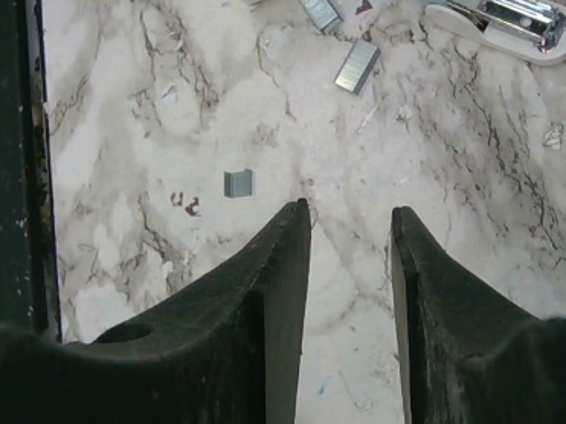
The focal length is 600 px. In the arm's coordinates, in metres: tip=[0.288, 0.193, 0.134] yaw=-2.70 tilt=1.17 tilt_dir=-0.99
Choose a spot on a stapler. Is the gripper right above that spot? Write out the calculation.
Stapler: pixel (466, 0)
Spot straight below the gripper: (447, 260)
Gap right in the image ≈ 0.018 m
Gap up in the image ≈ 0.111 m
Image right, in the arm's axes = (cos(yaw), sin(yaw)) = (cos(-2.70), sin(-2.70)) = (-0.904, -0.427)
Image up, in the arm's axes = (-sin(yaw), cos(yaw)) = (0.427, -0.904)
Move = gap right × image right + gap up × image up = 0.018 × (-0.904, -0.427) + 0.111 × (0.427, -0.904) = (0.031, -0.108) m
Target = tip + move = (0.288, 0.193) + (0.031, -0.108) = (0.319, 0.085) m
Length of the move = √(0.031² + (-0.108)²) = 0.112 m
Lined up (within 0.02 m)? 0.112 ≥ 0.02, so no
